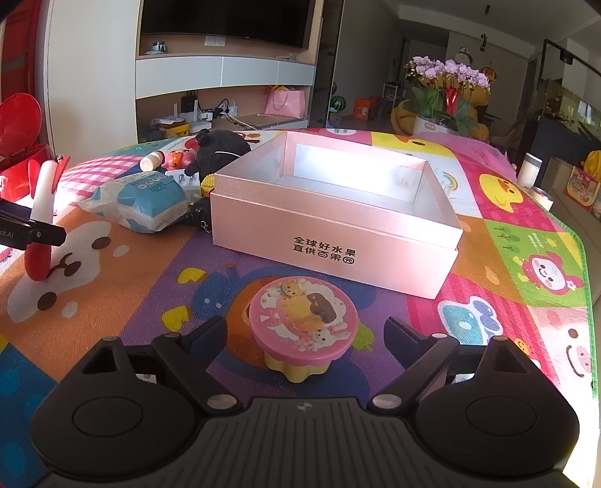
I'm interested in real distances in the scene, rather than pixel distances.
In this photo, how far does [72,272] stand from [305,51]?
2.563 m

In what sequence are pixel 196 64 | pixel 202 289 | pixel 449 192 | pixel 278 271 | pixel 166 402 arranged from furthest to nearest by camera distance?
pixel 196 64, pixel 449 192, pixel 278 271, pixel 202 289, pixel 166 402

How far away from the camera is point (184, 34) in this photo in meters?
1.071

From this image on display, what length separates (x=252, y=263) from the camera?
232 mm

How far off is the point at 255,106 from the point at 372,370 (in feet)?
7.842

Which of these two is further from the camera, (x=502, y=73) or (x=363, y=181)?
(x=502, y=73)

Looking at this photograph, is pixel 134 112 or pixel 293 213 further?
pixel 134 112

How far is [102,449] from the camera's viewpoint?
32 mm

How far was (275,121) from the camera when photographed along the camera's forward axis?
202.1 cm

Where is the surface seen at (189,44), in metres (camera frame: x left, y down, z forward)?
(0.664, -1.199, 1.172)

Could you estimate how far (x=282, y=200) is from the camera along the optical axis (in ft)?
0.661

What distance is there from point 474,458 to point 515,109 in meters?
5.753

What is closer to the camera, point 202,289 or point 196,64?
point 202,289

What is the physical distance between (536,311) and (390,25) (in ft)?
18.548

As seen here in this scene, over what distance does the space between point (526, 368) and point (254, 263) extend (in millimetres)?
204

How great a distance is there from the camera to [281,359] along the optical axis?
0.389 ft

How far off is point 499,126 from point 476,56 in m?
1.825

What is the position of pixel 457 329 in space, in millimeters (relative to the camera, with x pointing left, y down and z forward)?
(-120, 61, 192)

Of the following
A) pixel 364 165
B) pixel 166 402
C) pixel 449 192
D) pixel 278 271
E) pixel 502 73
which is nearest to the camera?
pixel 166 402

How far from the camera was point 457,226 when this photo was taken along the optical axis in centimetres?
18.8

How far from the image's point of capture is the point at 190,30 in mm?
1072

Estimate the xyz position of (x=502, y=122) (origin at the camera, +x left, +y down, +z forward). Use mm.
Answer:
(-3005, -1982, 3138)

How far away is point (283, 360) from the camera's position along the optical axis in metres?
0.119
